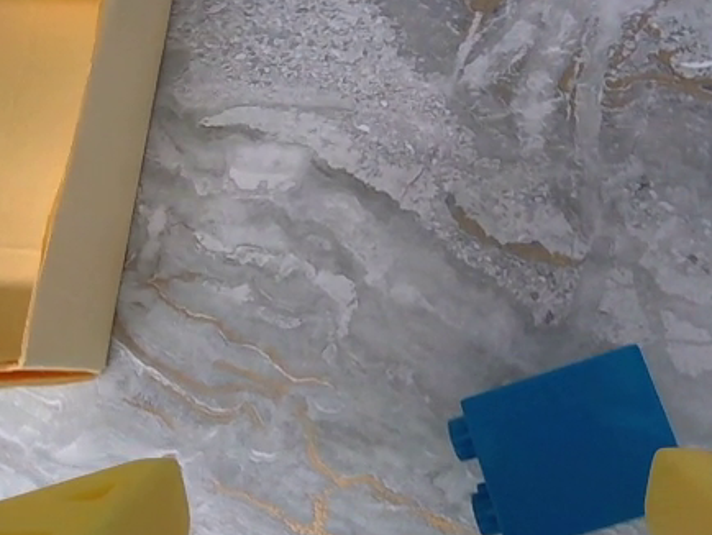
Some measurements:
Query: Suppose the photo fades out column by column, beginning on the right. Is the box at (x=18, y=94) gone before the middle of the picture?
Result: no
Query: If a curtain were drawn across the photo starting from the right edge, would the blue block at (x=565, y=442) be hidden before the centre is?
Result: yes
